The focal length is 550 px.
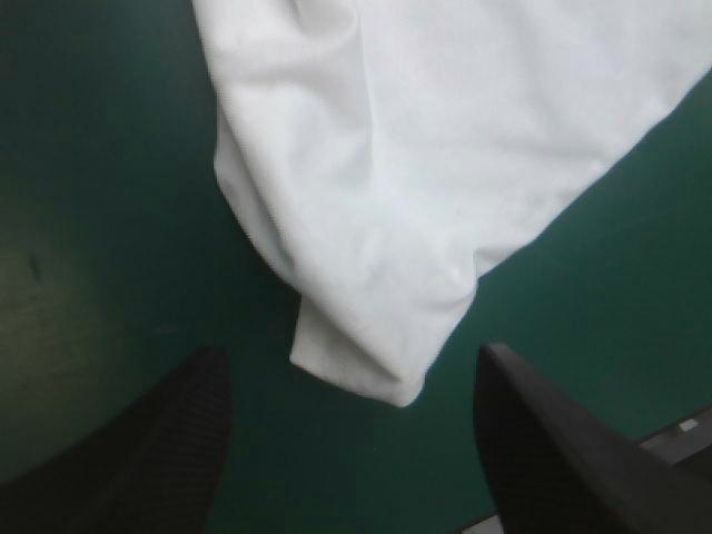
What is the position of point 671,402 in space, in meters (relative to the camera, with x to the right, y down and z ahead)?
(0.139, 0.071, 0.242)

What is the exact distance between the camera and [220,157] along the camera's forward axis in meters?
0.184

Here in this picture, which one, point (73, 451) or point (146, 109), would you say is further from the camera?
point (146, 109)

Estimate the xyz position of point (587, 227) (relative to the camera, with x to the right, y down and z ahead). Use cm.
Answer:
(9.5, -0.5, 22.3)

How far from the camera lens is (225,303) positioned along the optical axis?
0.636ft

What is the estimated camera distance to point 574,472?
0.239ft

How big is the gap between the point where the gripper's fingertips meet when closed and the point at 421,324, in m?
0.079

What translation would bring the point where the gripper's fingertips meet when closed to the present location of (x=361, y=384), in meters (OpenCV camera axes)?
(0.002, 0.019, 0.073)

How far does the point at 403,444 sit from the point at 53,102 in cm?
17.3

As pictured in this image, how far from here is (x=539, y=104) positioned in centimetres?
20.8

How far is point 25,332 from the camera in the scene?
17.8 centimetres

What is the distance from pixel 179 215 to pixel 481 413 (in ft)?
0.389

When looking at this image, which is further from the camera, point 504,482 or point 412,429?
point 412,429

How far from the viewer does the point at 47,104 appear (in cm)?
17.0

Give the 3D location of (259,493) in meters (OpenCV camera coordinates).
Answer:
(-0.035, 0.096, 0.210)

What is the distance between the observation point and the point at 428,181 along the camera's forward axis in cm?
20.5

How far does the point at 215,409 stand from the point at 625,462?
71 millimetres

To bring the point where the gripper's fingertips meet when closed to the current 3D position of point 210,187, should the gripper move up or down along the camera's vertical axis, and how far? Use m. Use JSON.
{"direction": "up", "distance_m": 0.049}

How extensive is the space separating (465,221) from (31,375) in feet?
0.518

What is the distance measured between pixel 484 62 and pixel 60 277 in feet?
0.537

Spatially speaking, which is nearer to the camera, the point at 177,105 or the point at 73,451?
the point at 73,451

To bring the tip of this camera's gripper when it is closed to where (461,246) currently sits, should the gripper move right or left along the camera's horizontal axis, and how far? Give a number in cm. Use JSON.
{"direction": "right", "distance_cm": 4.0}

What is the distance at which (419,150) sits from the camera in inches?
7.98

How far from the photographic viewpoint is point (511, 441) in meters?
0.098

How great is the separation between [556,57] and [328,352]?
0.138 meters
